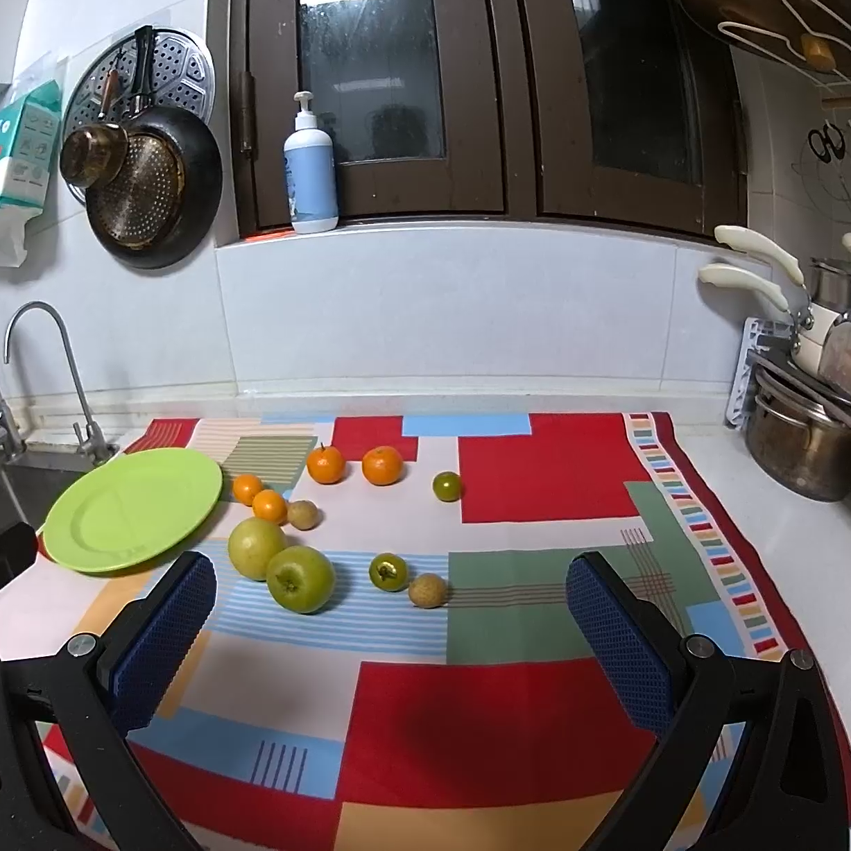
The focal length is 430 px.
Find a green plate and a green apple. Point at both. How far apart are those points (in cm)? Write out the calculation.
Green plate: pixel (132, 508), depth: about 40.5 cm
Green apple: pixel (301, 577), depth: about 27.6 cm
Difference across the image: about 22.5 cm
Depth difference = 40.5 - 27.6 = 12.9 cm
Straight-line distance = sqrt(difference across the image^2 + depth difference^2) = sqrt(22.5^2 + 12.9^2) = 25.9 cm
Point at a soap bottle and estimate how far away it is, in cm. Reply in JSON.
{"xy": [308, 151], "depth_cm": 42.5}
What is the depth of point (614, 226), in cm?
47.1
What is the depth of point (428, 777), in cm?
17.6
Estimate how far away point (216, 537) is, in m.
0.370
